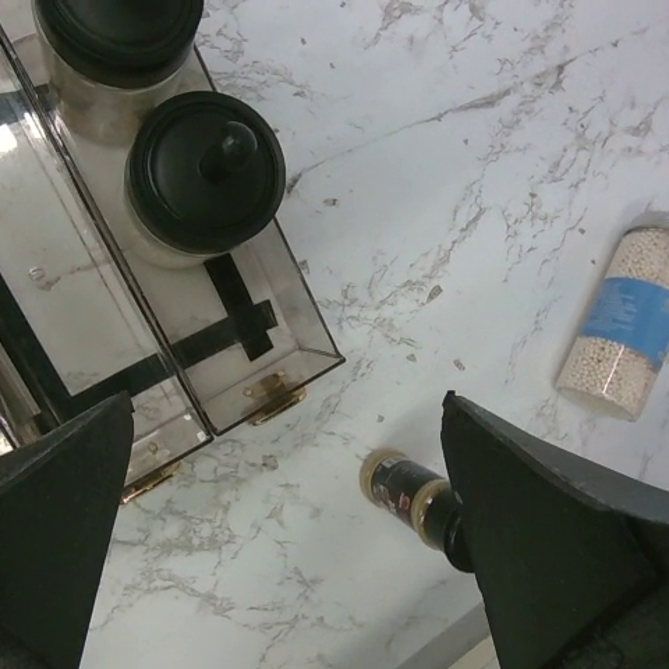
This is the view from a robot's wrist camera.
What direction, left or right, puts the gripper in line with the beige-filled blue-labelled bottle at pixel (630, 314)?
[A] right
[B] left
A
Say whether the arm needs to shift left or right to align with the slim brown spice bottle at pixel (414, 491).
[A] left
[B] right
B
How far must the jaws travel forward to reach the level of the slim brown spice bottle at pixel (414, 491)?
[A] 0.6 cm
[B] 1.3 cm
[C] 5.5 cm
[D] 2.7 cm
C
